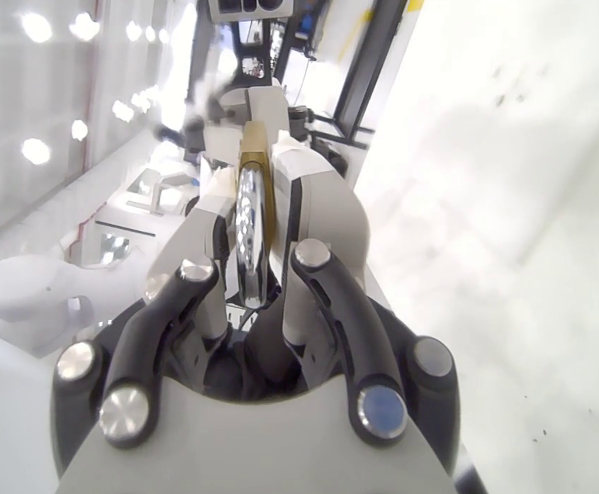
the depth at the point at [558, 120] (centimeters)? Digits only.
25.2
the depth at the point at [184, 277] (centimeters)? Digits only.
8.7
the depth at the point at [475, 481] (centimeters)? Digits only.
29.7
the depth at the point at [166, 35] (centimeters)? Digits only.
487.0
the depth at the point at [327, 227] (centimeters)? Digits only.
11.0
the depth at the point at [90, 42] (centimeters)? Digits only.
409.7
